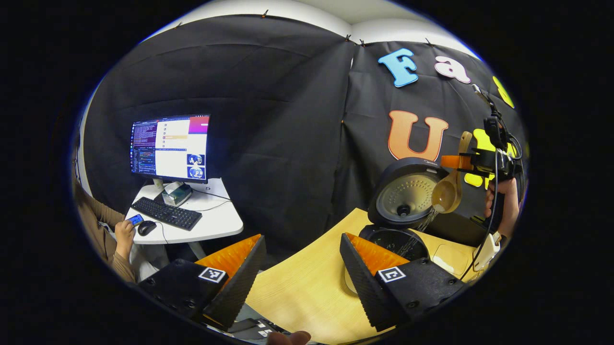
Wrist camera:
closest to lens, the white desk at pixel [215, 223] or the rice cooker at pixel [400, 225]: rice cooker
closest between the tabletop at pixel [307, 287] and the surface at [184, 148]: tabletop at pixel [307, 287]
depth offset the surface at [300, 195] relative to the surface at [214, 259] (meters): 0.850
